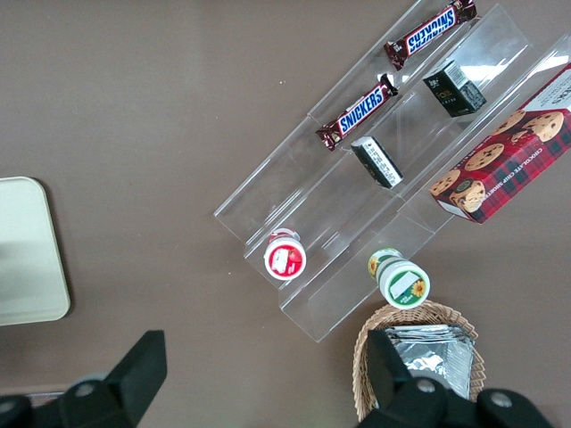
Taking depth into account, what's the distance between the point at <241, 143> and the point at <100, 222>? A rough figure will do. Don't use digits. Two hundred seventy-two millimetres
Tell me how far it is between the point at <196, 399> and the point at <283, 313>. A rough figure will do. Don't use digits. Two hundred thirty-three millimetres
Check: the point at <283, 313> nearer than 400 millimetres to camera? No
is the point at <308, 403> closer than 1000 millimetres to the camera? Yes
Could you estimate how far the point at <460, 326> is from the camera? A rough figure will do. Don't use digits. Five hundred eighty-five millimetres
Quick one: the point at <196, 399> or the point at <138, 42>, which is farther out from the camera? The point at <196, 399>
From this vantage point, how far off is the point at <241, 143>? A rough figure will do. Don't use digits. Five hundred eighty millimetres
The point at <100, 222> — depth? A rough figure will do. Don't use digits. Five hundred ninety-six millimetres
